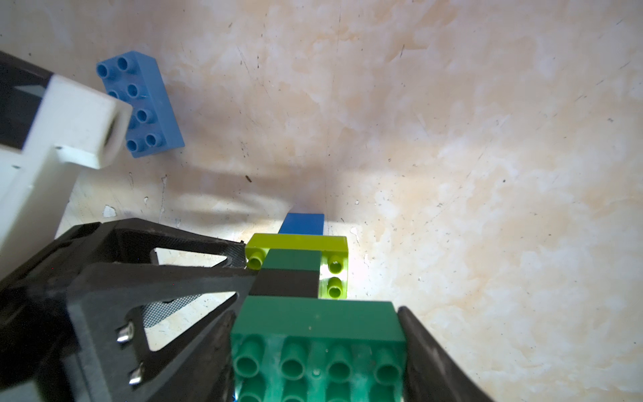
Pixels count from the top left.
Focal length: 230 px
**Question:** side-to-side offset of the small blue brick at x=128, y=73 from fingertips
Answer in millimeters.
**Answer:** Left: 131 millimeters.

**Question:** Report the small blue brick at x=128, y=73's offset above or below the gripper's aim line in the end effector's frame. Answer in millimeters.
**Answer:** Up: 88 millimeters.

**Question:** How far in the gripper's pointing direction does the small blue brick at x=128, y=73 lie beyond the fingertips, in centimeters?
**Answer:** 11.1 centimeters.

